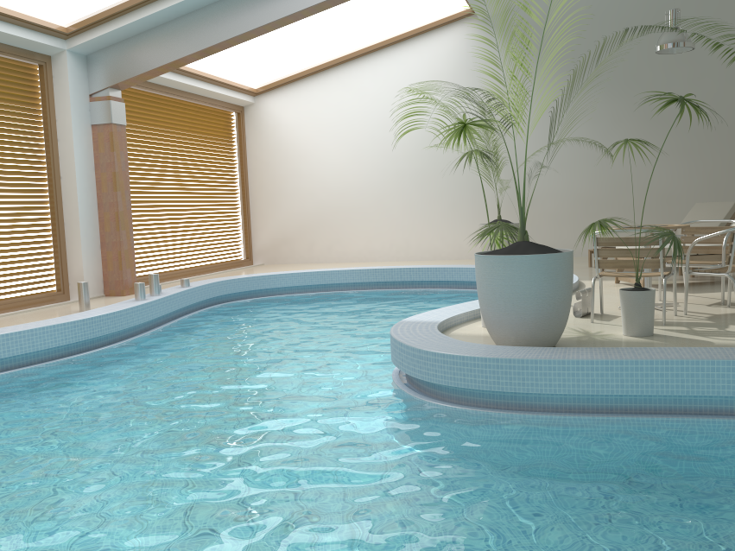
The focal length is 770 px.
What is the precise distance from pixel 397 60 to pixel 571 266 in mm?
9458

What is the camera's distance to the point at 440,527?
9.71 ft

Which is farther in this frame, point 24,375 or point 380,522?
point 24,375

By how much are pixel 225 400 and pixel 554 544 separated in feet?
9.58

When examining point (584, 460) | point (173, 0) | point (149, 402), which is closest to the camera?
point (584, 460)

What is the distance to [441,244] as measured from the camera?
1372 centimetres

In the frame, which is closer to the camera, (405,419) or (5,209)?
(405,419)

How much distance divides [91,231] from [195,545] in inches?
299

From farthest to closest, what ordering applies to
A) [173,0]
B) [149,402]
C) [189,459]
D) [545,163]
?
[545,163] → [173,0] → [149,402] → [189,459]

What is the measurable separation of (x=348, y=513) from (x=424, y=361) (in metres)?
1.82

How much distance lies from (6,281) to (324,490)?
6.94 metres

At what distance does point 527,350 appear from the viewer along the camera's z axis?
464cm

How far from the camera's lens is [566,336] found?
5.49m

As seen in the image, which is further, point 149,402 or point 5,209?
point 5,209

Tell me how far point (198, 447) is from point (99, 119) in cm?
678

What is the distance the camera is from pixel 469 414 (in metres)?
4.51

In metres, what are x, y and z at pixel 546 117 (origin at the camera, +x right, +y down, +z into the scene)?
(3.06, -2.69, 12.99)

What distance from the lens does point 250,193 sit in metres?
14.7

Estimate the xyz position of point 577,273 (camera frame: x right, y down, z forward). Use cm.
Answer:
(280, -3, 1014)

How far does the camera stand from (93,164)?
32.3 feet

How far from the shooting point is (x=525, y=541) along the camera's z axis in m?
2.80

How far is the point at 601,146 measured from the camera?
41.9 ft

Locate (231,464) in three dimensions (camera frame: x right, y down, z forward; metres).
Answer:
(-0.67, 0.94, 3.85)
